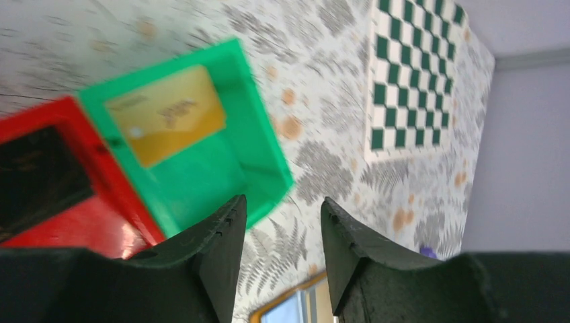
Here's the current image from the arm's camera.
- If the arm picks up the gold card at [165, 114] and sets it down on the dark card at [34, 177], is its sideways motion in the image leftward?
A. yes
B. no
- A.
- Imagine a barrier running down the left edge of the frame. Which would be nearer to it sideways, the dark card at [34, 177] or the gold card at [165, 114]?
A. the dark card
B. the gold card
- A.
